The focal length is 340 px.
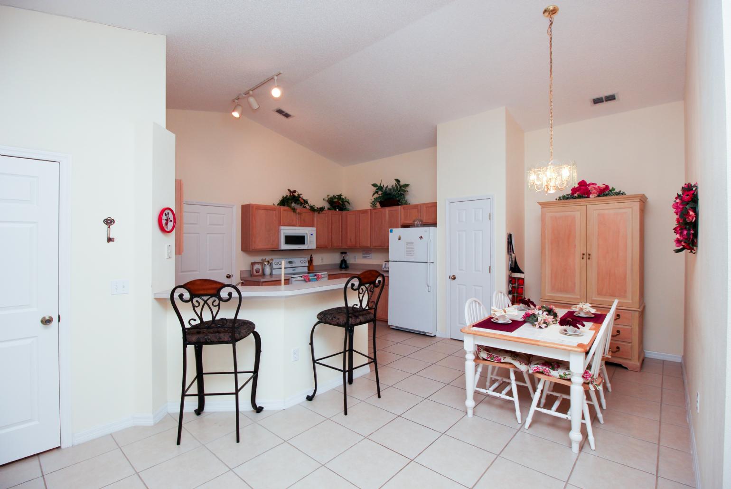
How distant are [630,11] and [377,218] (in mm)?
4241

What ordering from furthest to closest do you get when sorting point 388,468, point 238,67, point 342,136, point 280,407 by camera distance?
point 342,136 → point 238,67 → point 280,407 → point 388,468

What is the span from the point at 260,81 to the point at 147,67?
1507 mm

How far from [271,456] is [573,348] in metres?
2.15

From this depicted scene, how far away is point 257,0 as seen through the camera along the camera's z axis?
265 centimetres

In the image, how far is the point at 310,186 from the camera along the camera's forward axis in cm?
666

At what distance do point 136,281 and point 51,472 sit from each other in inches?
50.1

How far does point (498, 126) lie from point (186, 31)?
3616 mm

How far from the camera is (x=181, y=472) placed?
2119 millimetres

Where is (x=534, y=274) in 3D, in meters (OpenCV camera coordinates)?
(2.43, 0.43, 4.90)

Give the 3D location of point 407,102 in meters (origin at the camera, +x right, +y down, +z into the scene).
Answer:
(0.56, -1.92, 4.62)

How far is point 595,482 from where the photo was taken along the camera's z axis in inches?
79.0

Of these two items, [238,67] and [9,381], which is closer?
[9,381]

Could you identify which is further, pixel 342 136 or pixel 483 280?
pixel 342 136

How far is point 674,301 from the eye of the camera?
3986mm

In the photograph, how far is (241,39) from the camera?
314cm

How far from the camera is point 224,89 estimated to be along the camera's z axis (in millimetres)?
4238

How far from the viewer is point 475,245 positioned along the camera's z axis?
15.5 ft

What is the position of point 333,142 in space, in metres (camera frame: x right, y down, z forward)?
(-0.58, -1.85, 6.17)

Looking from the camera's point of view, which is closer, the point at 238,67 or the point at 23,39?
the point at 23,39

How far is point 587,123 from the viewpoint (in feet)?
14.7

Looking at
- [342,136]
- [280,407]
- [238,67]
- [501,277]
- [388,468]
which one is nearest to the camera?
[388,468]

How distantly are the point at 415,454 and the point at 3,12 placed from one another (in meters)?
4.00
